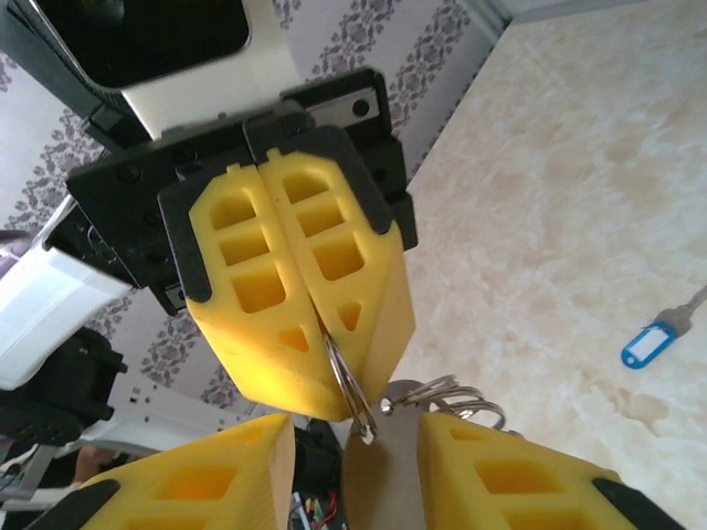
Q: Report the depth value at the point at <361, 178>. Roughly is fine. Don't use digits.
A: eleven centimetres
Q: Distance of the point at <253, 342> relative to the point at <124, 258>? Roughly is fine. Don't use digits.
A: seven centimetres
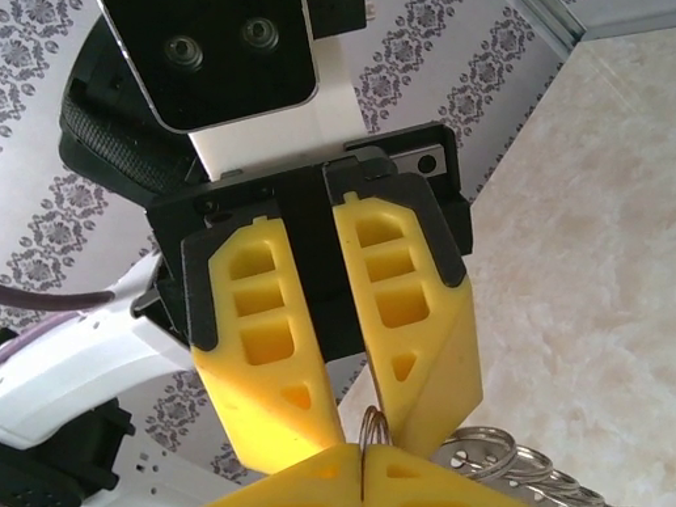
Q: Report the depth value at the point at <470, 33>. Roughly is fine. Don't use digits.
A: seventy-nine centimetres
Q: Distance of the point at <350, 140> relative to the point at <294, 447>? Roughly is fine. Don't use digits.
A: ten centimetres
